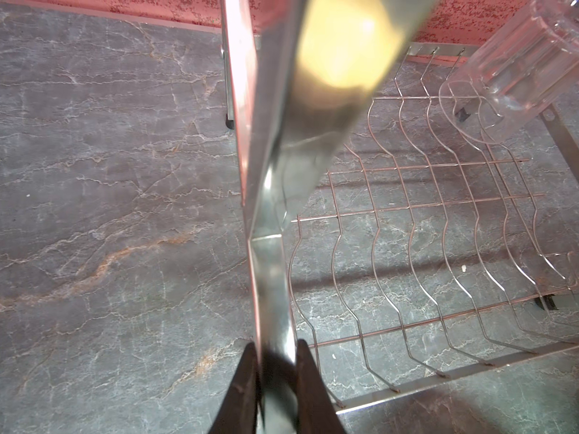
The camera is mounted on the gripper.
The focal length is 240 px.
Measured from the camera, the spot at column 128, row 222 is 0.21 m away.
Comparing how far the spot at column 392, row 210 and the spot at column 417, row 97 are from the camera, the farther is the spot at column 417, row 97.
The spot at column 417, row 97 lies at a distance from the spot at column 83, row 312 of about 0.43 m.
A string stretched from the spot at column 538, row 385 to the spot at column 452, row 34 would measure 0.42 m.
